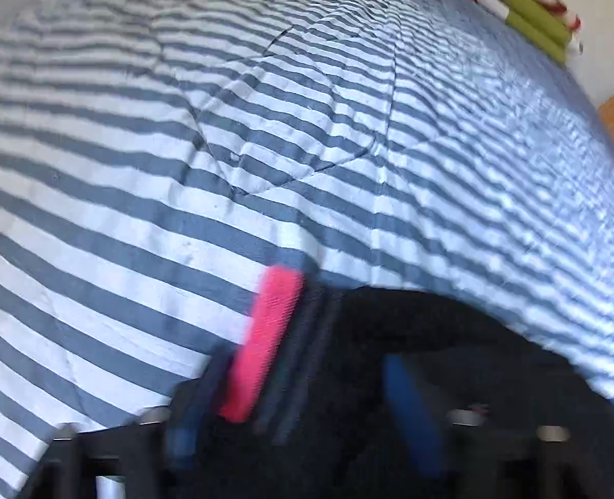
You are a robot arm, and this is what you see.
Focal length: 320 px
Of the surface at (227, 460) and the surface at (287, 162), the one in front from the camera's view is the surface at (227, 460).
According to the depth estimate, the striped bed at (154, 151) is 13.7 cm from the camera.
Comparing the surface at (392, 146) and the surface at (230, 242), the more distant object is the surface at (392, 146).
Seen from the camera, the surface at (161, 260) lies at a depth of 11.8 cm.
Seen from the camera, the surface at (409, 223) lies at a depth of 16.1 cm.
